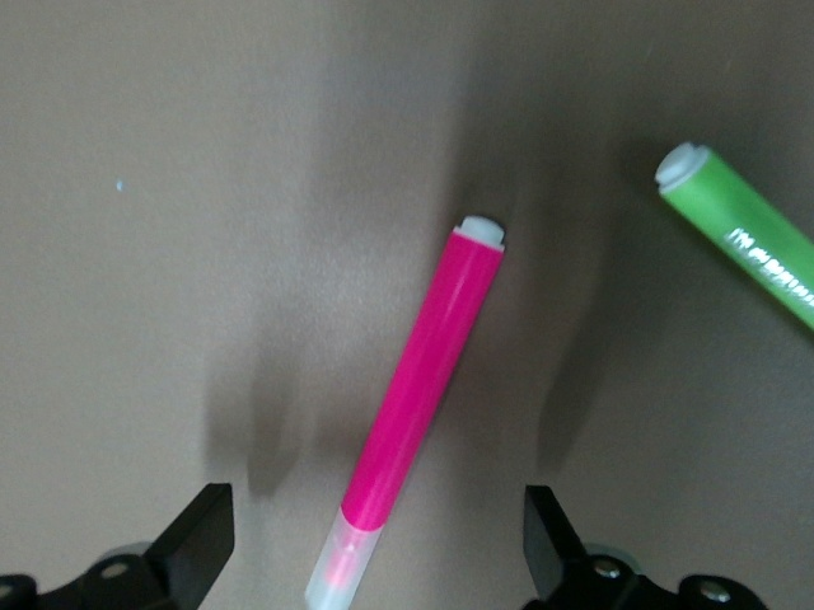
Q: how far are the fingertips from the lime-green pen?
(1) 3.5 inches
(2) 5.2 inches
(2) 5.2 inches

distance left right from fingers to the marker? Use inches.
right by 0.6 inches

up or down in the cam view to aim at the marker
(1) down
(2) up
(2) up

